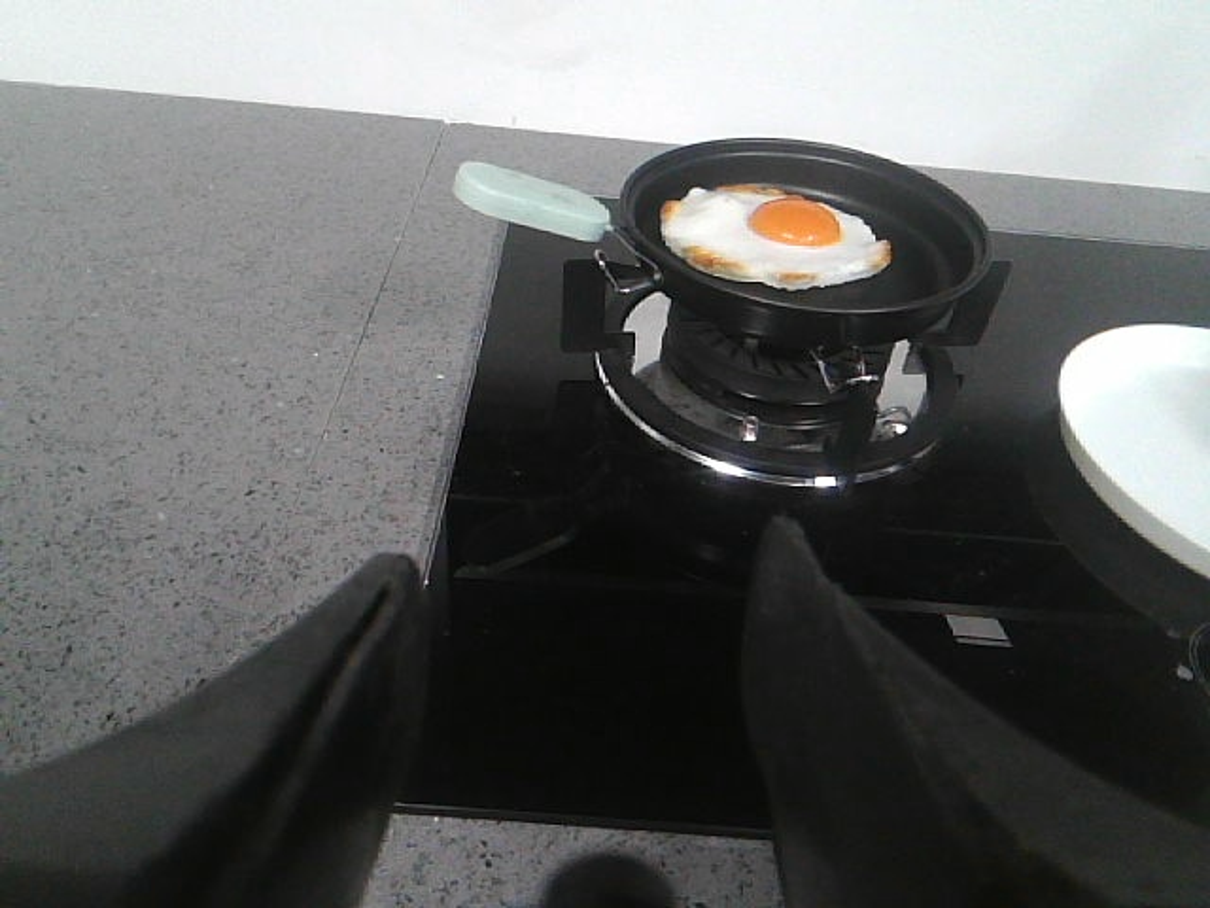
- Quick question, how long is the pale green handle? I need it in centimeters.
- It's about 6.2 centimeters long.
